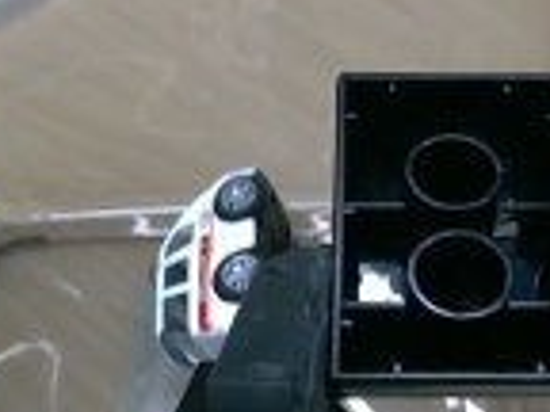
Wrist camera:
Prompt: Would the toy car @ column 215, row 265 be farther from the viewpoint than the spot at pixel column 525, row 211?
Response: yep

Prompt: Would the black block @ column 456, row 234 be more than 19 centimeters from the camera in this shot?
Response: nope

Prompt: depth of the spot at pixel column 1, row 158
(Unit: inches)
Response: Somewhere near 12 inches.

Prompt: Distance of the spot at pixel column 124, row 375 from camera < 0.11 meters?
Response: nope

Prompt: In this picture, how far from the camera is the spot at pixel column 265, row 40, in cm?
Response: The spot at pixel column 265, row 40 sits about 25 centimeters away.

